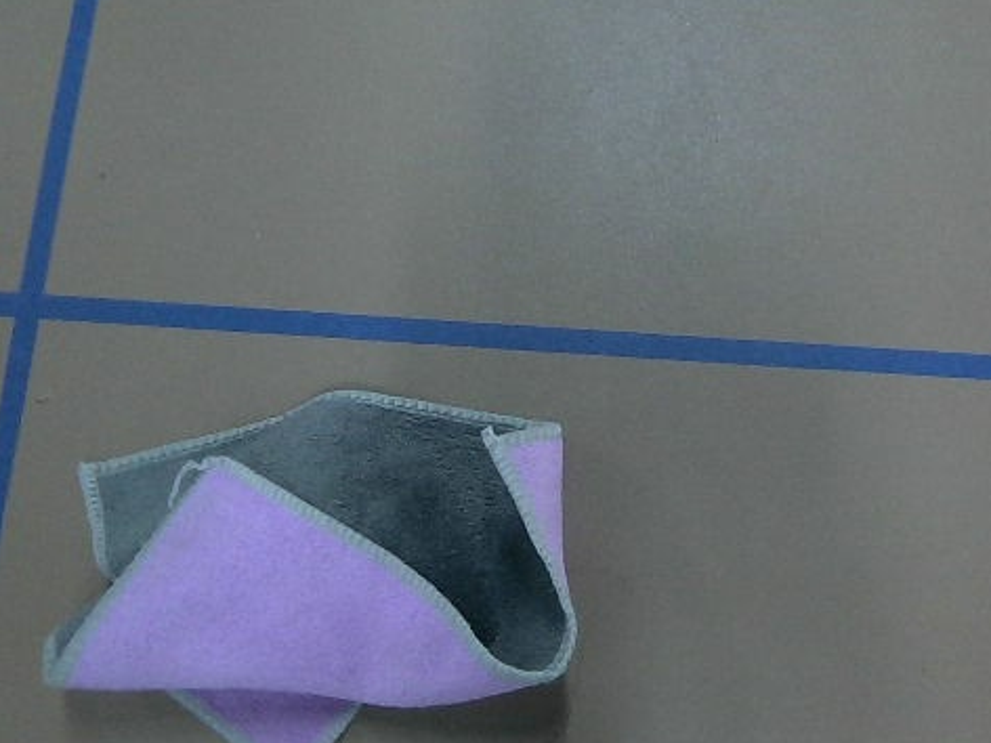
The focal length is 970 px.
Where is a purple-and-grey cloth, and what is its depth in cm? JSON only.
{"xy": [324, 559], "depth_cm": 32.9}
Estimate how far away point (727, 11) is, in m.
0.408
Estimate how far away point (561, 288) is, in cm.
39.0
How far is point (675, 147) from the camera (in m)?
0.399
